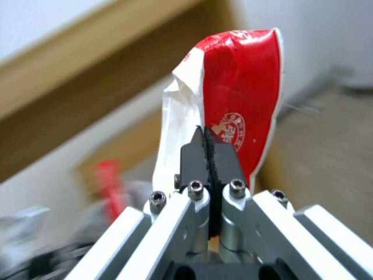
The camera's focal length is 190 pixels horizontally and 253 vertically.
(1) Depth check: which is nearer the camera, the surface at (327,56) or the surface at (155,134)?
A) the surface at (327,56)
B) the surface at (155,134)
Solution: B
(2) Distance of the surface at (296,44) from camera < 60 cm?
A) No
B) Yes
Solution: A
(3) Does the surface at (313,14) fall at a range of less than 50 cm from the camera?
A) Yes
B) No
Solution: B
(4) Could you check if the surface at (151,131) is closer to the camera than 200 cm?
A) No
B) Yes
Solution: B
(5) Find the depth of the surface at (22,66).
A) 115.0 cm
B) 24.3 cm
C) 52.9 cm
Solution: C
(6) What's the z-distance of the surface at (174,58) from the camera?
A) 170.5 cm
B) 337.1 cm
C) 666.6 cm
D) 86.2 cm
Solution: D
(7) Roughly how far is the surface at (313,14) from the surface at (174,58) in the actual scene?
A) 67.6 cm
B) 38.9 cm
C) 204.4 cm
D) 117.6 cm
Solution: D
